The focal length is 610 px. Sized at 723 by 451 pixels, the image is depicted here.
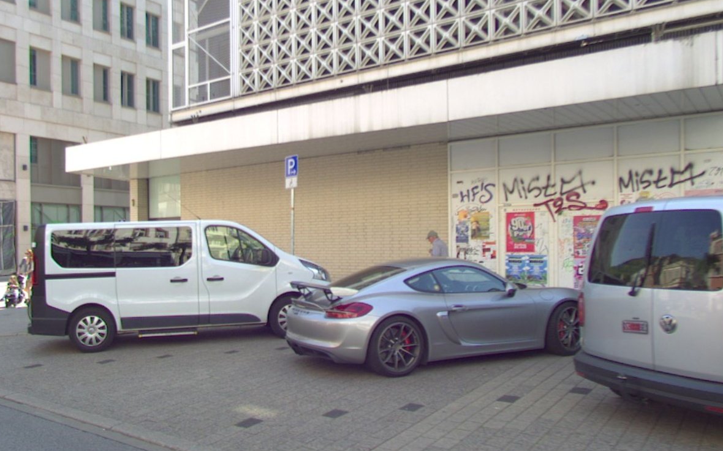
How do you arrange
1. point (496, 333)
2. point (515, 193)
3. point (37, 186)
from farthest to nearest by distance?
point (37, 186) > point (515, 193) > point (496, 333)

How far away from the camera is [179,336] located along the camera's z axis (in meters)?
8.99

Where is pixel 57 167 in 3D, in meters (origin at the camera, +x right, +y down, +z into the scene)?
(-17.58, -3.32, 33.49)

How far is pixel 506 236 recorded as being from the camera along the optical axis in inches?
543

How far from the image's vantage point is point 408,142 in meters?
15.0

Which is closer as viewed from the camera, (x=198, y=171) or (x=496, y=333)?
(x=496, y=333)

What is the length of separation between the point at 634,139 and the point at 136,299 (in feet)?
31.9

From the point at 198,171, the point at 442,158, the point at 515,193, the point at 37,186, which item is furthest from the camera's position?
the point at 37,186

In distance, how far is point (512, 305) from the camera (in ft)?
25.2

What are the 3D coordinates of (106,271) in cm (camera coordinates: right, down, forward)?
(-376, 66, 861)

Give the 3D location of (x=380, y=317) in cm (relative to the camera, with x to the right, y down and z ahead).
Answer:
(20, 98, 675)

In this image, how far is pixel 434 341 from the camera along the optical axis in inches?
280

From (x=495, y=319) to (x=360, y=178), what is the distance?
865 centimetres

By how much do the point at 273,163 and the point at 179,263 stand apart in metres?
6.91

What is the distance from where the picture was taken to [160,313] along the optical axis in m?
8.85

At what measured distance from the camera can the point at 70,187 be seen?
34.3 metres

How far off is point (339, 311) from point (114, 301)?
378 centimetres

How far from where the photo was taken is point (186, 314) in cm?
900

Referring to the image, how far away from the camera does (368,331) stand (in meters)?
6.69

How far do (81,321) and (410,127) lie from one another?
699cm

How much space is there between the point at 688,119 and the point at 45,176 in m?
31.7

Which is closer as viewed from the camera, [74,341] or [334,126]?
[74,341]
